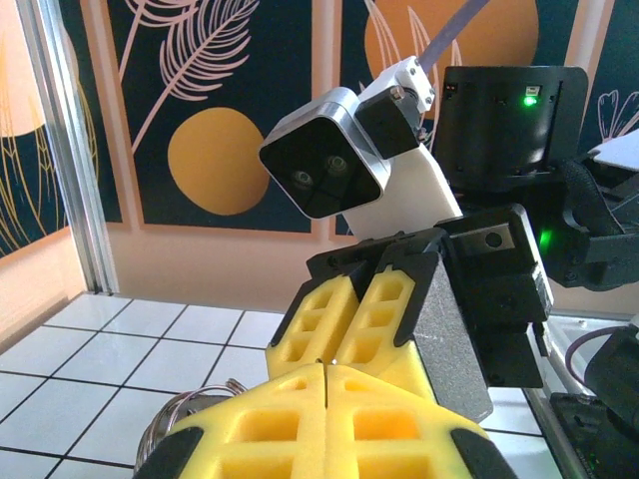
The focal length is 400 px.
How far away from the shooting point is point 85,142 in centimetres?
66.6

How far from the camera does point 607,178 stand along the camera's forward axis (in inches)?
9.56

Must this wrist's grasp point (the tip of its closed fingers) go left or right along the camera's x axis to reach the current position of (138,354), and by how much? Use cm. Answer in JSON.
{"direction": "left", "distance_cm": 25.1}

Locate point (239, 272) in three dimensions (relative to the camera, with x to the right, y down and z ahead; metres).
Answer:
(-0.145, 0.058, 0.732)

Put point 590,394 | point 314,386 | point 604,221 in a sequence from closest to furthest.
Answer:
1. point 314,386
2. point 604,221
3. point 590,394

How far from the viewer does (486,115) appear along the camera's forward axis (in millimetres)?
187

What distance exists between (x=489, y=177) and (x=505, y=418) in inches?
14.74

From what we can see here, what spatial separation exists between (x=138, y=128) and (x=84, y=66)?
0.395 feet

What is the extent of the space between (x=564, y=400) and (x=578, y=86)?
0.419 m

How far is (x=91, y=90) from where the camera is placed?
63.6cm

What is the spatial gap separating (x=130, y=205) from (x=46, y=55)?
25.7cm

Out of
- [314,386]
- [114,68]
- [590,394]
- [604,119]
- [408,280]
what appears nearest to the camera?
[314,386]

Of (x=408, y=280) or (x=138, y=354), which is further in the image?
(x=138, y=354)

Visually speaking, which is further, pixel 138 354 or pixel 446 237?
pixel 138 354

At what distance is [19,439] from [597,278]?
54.9cm

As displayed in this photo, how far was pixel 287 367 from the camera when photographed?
131 mm

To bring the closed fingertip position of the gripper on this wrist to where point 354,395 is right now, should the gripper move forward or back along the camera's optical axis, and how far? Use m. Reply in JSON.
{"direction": "back", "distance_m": 0.018}

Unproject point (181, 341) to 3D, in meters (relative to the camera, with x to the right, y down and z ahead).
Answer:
(-0.200, 0.147, 0.577)

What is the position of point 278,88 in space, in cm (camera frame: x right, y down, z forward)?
(-6.0, -23.4, 60.0)

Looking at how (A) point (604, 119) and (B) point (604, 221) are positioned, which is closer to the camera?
(B) point (604, 221)

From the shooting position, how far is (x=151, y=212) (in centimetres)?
70.9

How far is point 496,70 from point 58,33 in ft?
2.227

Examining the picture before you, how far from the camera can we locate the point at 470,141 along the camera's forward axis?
19.5 centimetres

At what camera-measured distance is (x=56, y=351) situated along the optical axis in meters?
0.548

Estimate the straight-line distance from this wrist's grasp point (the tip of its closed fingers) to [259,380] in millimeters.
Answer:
443

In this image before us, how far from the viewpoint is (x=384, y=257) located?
152 mm

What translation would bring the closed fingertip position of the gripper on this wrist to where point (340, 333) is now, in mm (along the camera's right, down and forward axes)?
(7, -2, 46)
